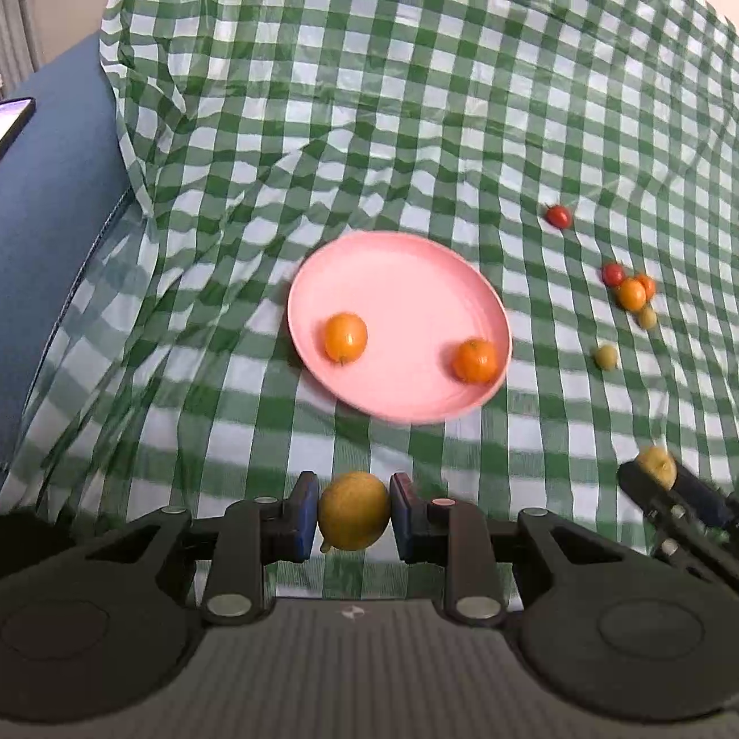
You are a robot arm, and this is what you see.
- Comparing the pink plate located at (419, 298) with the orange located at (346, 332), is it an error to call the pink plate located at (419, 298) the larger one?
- no
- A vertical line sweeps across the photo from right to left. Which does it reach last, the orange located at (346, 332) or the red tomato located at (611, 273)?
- the orange
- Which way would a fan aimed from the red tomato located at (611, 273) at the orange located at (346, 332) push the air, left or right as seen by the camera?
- left
